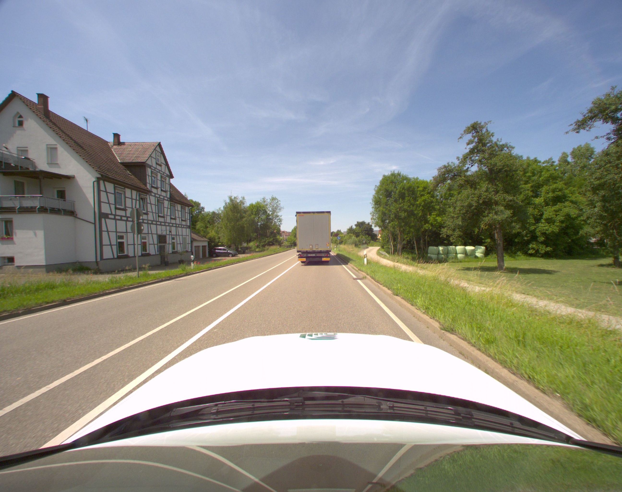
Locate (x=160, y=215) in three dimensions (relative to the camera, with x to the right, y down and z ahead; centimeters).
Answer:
(-1853, -341, 2782)

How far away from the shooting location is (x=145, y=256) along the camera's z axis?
24844 millimetres

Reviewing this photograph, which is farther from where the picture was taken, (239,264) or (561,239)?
(561,239)

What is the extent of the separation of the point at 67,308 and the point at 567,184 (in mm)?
66427

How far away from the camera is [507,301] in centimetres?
554

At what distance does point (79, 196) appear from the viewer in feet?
62.0

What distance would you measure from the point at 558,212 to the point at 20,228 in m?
61.4

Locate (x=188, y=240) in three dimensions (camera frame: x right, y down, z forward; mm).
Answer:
(-18823, -658, 34415)

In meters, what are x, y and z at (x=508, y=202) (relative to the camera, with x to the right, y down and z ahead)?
(18.00, -3.87, 21.69)

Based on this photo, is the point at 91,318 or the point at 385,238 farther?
the point at 385,238

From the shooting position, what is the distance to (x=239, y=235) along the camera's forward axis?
50.8 meters

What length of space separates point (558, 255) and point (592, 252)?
30.4 feet

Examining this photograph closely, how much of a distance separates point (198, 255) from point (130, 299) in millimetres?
34719

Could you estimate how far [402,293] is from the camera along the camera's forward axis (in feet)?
20.1

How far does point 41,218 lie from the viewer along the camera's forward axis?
16586mm

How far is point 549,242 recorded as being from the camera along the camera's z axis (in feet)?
123

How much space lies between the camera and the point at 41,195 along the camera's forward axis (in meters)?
18.7

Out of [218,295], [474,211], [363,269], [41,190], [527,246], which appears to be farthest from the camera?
[527,246]

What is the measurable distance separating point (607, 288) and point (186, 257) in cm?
4029

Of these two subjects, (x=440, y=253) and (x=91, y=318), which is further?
(x=440, y=253)

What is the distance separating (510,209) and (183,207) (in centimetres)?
4011

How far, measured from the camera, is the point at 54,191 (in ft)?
62.1

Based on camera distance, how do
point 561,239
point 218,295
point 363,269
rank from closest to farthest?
point 218,295, point 363,269, point 561,239
